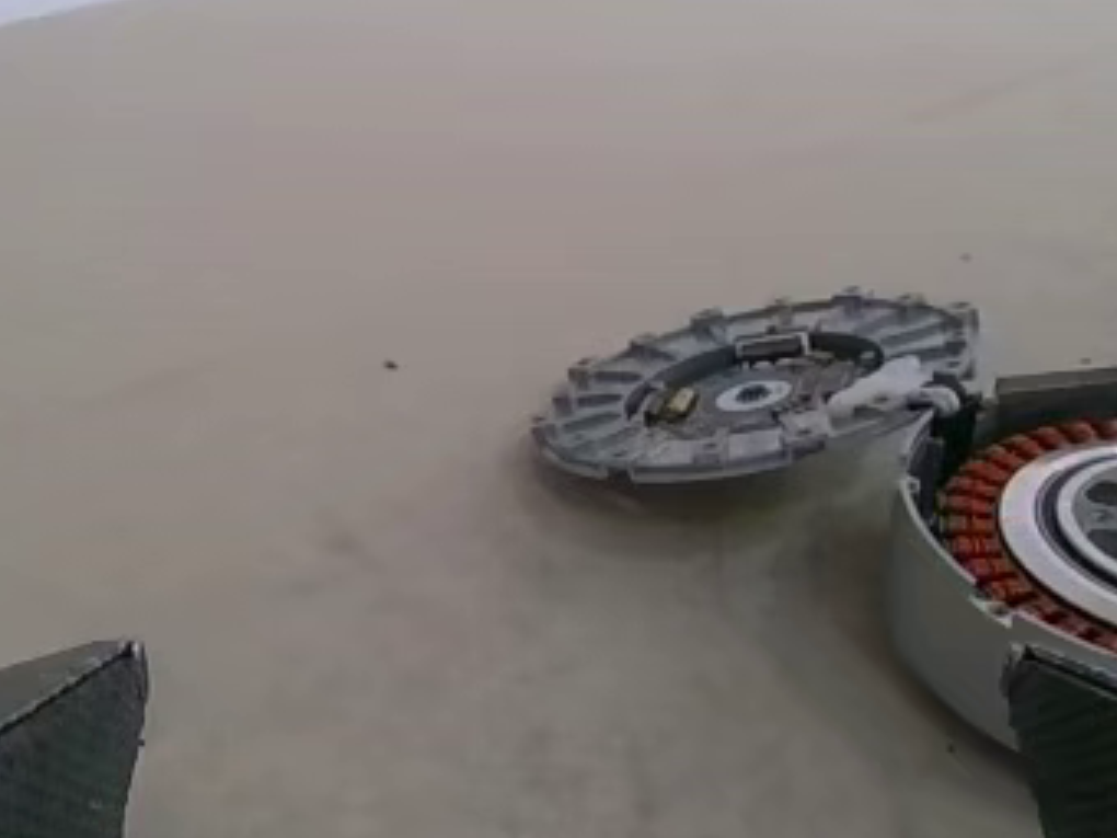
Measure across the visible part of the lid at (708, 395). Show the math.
Real size ≈ 8.3 cm
Edge pixels: (538, 421), (973, 355)
Size in pixels = √((973 − 538)² + (421 − 355)²) = 440 px
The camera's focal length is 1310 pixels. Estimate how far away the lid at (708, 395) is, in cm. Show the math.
Distance from the camera = focal length × real size ÷ size in pixels = 1310 × 8.3 ÷ 440 = 24.7 cm
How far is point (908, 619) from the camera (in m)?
0.20
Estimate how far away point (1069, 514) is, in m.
0.20
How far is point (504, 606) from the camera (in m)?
0.23
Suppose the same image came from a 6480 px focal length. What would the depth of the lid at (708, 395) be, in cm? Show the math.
Distance from the camera = focal length × real size ÷ size in pixels = 6480 × 8.3 ÷ 440 = 122.2 cm
